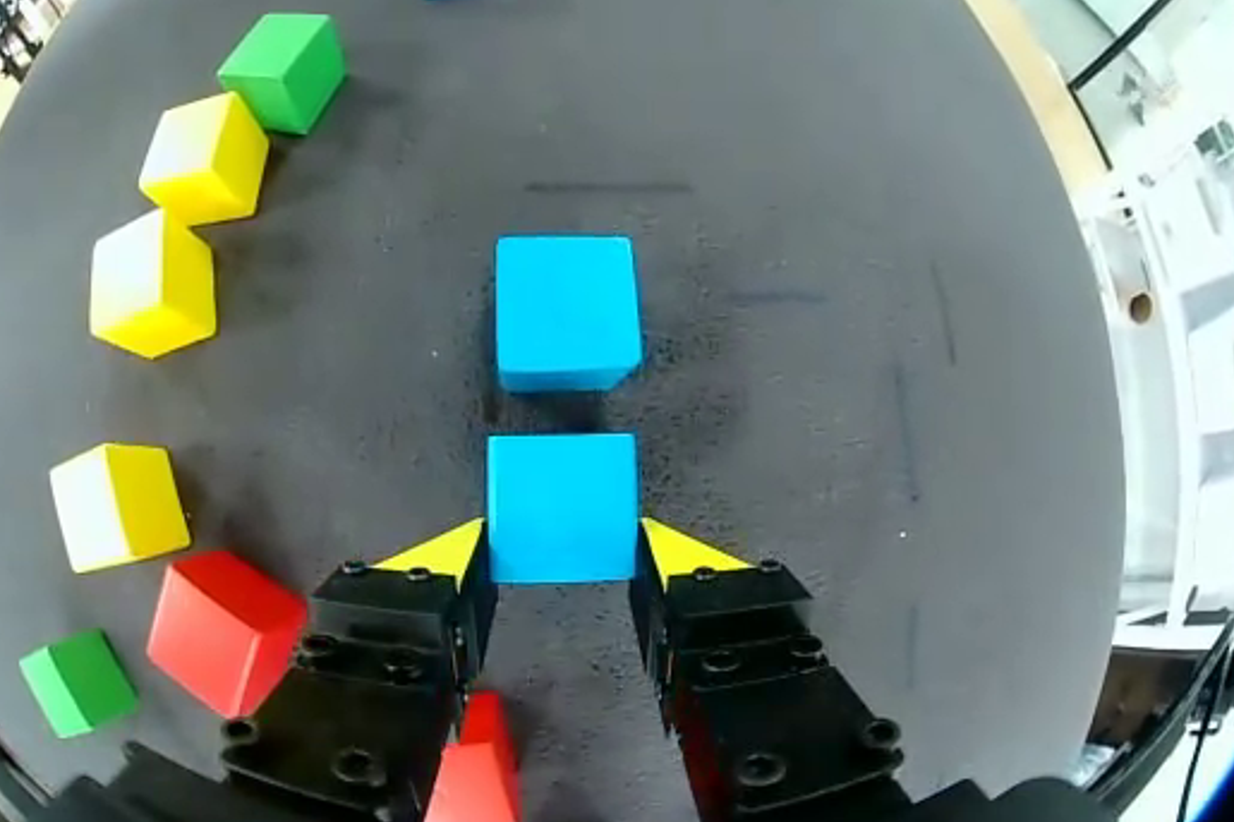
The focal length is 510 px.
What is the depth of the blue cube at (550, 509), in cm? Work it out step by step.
Real size ≈ 3.0 cm
Edges: (486, 511), (637, 507)
Size in pixels = √((637 − 486)² + (511 − 507)²) = 151 px
Depth = focal length × real size ÷ size in pixels = 510 × 3.0 ÷ 151 = 10.1 cm
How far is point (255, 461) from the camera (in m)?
0.116
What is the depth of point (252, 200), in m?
0.132
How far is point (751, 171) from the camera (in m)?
0.156
